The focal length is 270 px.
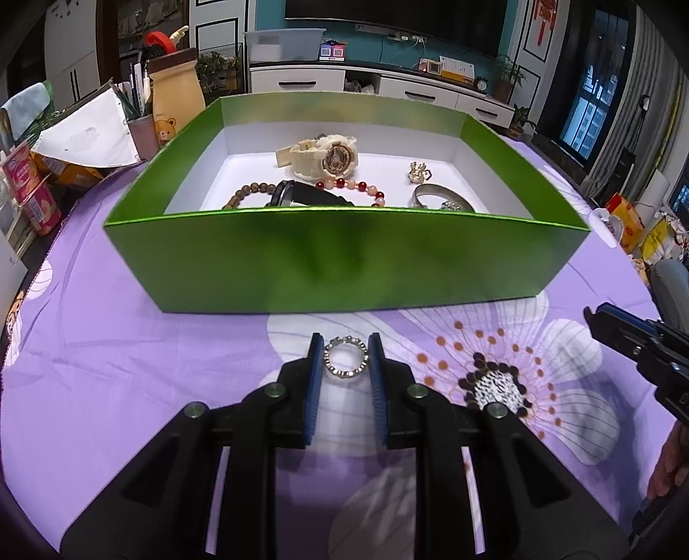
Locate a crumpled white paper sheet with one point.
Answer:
(86, 138)

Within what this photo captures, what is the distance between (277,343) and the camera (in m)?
0.135

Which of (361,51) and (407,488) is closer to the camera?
(407,488)

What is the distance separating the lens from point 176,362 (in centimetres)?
11.8

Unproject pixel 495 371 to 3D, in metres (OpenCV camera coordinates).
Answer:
(0.091, 0.059, 0.133)

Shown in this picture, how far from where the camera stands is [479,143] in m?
0.230

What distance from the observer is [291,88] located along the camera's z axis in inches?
53.55

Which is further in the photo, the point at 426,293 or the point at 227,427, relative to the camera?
the point at 426,293

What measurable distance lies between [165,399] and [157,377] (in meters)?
0.014

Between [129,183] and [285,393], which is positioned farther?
[129,183]

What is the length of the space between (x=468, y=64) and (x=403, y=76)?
28.73 inches

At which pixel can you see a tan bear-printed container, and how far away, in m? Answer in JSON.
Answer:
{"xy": [177, 104], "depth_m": 0.209}

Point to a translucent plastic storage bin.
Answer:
(284, 43)

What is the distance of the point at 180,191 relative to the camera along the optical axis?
0.513 ft

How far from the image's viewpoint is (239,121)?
22.8 centimetres

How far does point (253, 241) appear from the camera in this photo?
9.9 centimetres

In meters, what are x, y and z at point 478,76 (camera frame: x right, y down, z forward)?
(1.106, -1.624, 1.523)

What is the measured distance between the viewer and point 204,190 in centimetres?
20.2

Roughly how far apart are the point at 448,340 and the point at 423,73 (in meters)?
1.999

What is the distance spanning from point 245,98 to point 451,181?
0.235 metres
